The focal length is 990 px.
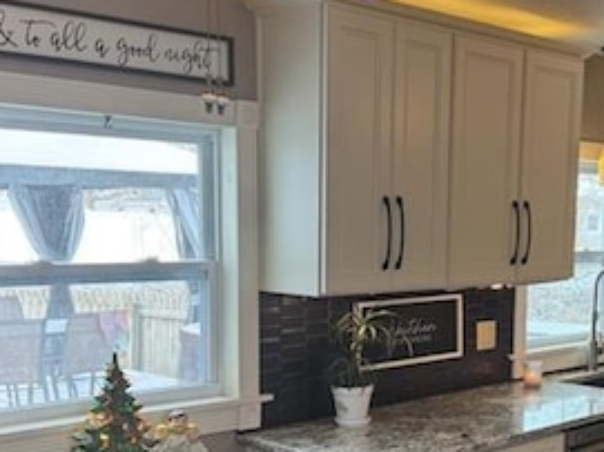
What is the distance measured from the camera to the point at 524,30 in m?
3.99

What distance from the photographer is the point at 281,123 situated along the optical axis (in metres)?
3.24

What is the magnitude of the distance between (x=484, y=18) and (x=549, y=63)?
30 cm

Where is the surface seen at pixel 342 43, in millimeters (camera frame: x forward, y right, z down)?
(3124, 129, -557)

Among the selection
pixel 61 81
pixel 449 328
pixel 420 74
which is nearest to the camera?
pixel 61 81

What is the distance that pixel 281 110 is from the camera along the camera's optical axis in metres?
3.23

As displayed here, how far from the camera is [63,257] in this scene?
9.80ft

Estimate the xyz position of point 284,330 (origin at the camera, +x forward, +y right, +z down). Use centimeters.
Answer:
(342, -6, 36)

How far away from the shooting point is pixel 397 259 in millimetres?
3331

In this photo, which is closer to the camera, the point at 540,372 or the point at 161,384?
the point at 161,384

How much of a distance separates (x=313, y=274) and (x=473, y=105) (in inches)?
36.6

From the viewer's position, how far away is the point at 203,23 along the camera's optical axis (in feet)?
10.4

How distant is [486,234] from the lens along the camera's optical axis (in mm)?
3641

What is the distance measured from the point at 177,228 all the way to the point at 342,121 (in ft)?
2.07

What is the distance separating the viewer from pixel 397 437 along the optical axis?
10.5ft

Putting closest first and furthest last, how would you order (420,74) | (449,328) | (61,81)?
(61,81), (420,74), (449,328)

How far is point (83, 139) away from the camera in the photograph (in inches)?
120

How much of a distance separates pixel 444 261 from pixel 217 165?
2.82 feet

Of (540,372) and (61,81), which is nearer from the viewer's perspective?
(61,81)

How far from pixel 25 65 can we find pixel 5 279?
23.1 inches

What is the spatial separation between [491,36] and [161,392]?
5.61 feet

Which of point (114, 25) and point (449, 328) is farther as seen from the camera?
point (449, 328)

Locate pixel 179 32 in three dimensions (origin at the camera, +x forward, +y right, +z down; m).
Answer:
(3.10, -0.36, -0.57)
